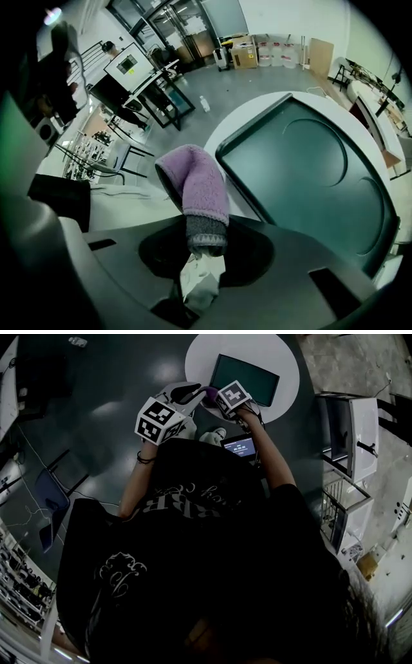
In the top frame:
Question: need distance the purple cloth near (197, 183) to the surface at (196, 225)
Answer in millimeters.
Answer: 37 millimeters

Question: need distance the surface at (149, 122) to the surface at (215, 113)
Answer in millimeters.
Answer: 1673 millimeters

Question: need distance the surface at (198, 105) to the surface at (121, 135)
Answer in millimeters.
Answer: 3091 millimeters

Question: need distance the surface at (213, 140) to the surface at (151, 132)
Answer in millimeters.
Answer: 1978 millimeters

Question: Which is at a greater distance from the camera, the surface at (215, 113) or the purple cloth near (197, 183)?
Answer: the surface at (215, 113)

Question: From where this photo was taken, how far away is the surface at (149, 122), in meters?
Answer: 1.979 meters

